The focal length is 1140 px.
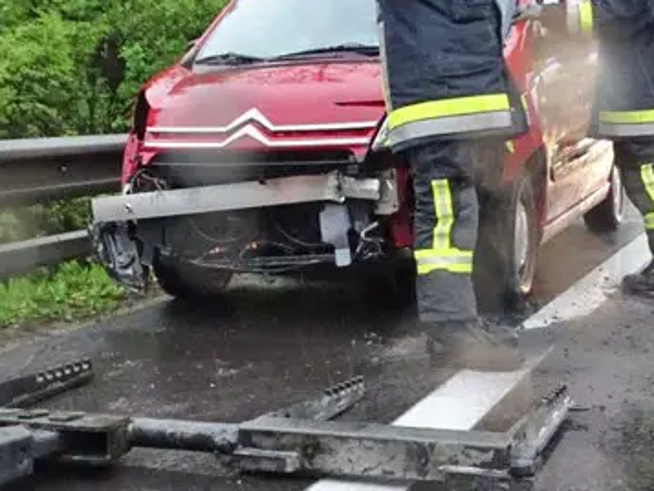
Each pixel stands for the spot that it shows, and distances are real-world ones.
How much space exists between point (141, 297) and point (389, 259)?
2003 millimetres

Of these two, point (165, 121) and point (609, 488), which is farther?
point (165, 121)

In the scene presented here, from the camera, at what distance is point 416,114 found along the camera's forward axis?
4682mm

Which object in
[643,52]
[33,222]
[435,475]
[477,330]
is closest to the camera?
[435,475]

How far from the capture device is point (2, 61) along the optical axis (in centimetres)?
916

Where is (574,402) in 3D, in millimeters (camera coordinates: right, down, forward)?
(944, 598, 4337)

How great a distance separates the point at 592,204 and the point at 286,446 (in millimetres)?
5323

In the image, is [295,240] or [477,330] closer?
[477,330]

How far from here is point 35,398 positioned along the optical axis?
4388mm

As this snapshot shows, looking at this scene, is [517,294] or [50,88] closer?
[517,294]

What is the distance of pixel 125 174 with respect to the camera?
5.83 metres

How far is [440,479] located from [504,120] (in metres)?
1.88

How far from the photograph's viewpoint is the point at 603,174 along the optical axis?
27.6ft

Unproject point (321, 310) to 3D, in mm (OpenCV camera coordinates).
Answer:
(-31, 362, 6324)

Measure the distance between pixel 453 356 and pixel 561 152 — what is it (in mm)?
2396

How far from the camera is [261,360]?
516 centimetres

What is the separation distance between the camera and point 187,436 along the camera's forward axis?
3.56 metres

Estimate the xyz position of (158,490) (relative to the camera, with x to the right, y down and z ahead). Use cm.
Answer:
(-51, 75, 347)

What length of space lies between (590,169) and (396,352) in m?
3.09

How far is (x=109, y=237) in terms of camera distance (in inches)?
225

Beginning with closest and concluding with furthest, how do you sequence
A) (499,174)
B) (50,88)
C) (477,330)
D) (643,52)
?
(477,330)
(499,174)
(643,52)
(50,88)

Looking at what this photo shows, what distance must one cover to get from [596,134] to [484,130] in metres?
2.29

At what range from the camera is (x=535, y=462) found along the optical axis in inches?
135
